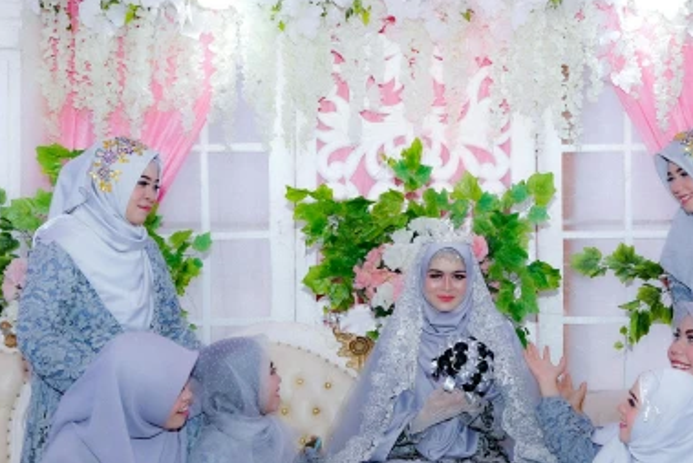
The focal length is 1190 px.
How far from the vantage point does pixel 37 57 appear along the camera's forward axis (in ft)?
19.1

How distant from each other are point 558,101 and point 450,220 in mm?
1029

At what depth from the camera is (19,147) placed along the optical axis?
5508mm

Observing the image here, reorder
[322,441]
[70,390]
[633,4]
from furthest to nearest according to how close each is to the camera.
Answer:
1. [633,4]
2. [322,441]
3. [70,390]

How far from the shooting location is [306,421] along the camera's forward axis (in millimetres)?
5029

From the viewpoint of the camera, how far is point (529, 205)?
572 centimetres

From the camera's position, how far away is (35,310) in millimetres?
4004

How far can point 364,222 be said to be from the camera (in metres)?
5.11

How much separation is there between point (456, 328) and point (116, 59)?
8.29 ft

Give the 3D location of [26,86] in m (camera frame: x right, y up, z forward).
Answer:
(-1.47, 0.66, 5.64)

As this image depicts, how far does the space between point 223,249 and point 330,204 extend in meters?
0.98

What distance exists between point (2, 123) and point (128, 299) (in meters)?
1.76

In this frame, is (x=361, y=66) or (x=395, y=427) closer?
(x=395, y=427)

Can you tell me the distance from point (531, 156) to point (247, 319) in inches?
64.2

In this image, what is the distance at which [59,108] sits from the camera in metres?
5.85

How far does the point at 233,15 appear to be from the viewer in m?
5.87

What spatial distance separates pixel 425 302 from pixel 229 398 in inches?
34.7

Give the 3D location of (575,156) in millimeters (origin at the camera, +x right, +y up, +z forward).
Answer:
(1173, 385, 6079)

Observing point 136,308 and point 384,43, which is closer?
point 136,308

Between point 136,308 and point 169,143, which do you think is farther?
point 169,143

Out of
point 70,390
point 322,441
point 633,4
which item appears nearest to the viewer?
point 70,390

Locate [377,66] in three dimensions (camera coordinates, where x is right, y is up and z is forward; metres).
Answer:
(0.16, 0.81, 5.92)

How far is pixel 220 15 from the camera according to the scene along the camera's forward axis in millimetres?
5850
